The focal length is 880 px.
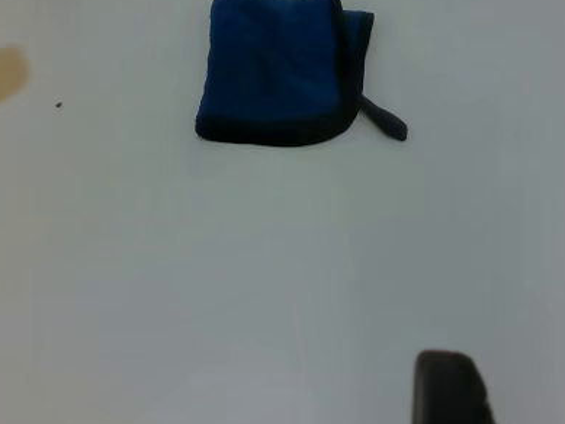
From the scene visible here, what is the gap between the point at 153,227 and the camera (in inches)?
21.37

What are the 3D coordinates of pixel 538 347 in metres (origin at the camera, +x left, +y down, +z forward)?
(-0.140, 0.074, 0.492)

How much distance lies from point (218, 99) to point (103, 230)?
11.2cm

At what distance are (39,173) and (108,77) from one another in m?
0.09

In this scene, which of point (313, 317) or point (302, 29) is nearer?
point (313, 317)

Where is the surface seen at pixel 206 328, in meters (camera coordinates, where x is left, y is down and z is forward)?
(0.043, 0.067, 0.507)

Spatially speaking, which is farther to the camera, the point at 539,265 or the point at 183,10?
the point at 183,10

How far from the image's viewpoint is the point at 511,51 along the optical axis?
598 mm

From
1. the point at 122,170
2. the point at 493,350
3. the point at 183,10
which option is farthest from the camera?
the point at 183,10

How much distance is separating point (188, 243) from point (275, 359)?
0.09 m

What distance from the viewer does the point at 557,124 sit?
1.859 ft

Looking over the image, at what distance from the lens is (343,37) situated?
59.1 centimetres

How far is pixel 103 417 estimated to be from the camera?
1.591 feet

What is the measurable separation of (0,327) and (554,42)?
401 millimetres

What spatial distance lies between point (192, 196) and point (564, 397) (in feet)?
0.80

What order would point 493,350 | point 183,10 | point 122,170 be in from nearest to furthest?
point 493,350, point 122,170, point 183,10

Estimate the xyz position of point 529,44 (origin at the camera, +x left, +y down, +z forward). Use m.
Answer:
(-0.168, -0.115, 0.601)

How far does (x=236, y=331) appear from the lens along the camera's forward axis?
50.5cm

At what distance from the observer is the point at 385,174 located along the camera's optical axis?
554 millimetres

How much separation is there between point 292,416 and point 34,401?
0.14 metres

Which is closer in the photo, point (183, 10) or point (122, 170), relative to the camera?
point (122, 170)

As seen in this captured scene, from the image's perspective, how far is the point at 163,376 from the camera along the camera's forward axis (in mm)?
495

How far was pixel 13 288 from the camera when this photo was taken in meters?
0.53
